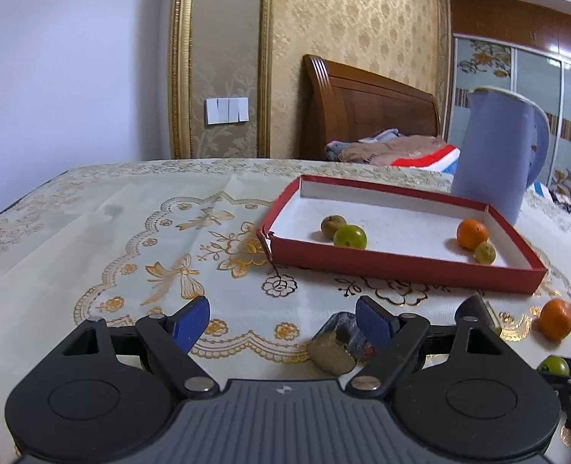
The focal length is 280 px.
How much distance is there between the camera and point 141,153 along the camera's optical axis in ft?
2.816

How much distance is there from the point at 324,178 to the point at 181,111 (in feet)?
2.041

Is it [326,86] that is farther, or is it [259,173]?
[326,86]

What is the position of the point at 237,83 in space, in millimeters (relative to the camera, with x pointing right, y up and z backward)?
(-171, 536, -918)

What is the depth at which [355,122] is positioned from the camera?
136.5 centimetres

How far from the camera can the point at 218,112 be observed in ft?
2.983

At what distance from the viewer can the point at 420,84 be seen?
81.92 inches

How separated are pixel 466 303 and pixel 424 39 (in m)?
2.732

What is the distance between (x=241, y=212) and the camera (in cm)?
38.5

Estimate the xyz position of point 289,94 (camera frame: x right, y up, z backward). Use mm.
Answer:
(20, 607, -1154)

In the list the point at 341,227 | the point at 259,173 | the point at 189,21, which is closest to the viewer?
the point at 341,227

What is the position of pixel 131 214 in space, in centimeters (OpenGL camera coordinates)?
(-22.2, 2.5, -36.7)

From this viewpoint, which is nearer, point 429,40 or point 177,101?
point 177,101

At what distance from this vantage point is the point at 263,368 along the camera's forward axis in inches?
6.84

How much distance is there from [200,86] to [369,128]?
3.284 feet

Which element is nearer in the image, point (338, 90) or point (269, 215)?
point (269, 215)

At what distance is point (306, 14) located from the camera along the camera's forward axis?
1.037m

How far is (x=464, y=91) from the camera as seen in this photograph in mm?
2787

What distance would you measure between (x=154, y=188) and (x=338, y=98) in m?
1.079

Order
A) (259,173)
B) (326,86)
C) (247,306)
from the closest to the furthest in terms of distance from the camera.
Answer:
(247,306) < (259,173) < (326,86)

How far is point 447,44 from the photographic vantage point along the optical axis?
221.3cm

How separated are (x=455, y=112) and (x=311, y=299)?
3881mm

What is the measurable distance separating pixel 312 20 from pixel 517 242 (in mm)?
1302
